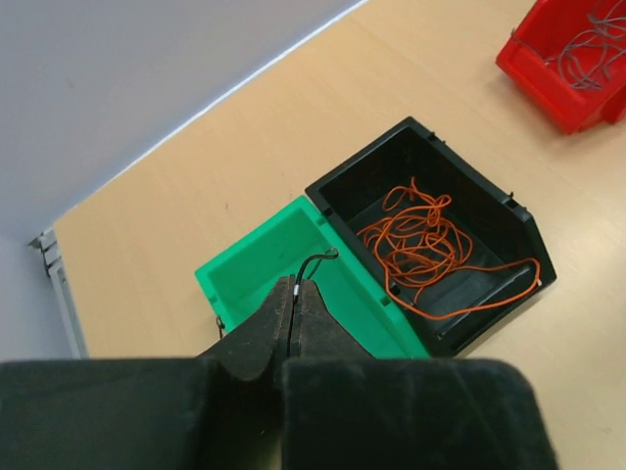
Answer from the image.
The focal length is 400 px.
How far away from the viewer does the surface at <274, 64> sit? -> 558 mm
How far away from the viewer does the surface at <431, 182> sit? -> 384 mm
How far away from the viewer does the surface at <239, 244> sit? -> 352 mm
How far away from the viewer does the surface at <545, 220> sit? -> 365 mm
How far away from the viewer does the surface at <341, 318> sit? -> 375 mm
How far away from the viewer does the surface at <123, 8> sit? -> 418 mm
